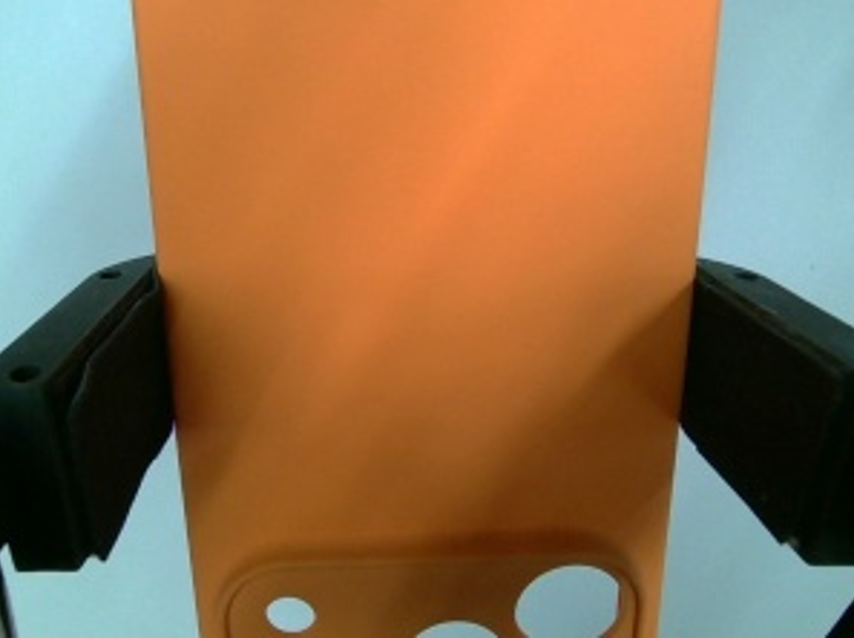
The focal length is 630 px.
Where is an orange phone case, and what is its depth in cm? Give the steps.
Position in the image: (427, 110)
Edge pixels: (168, 293), (688, 293)
Size in pixels = 688 - 168 = 520 px
Actual size ≈ 7.2 cm
Depth = focal length * actual size / size in pixels = 630 * 7.2 / 520 = 8.7 cm
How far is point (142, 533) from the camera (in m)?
0.22
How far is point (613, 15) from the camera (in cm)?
7.8
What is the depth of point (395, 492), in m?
0.09
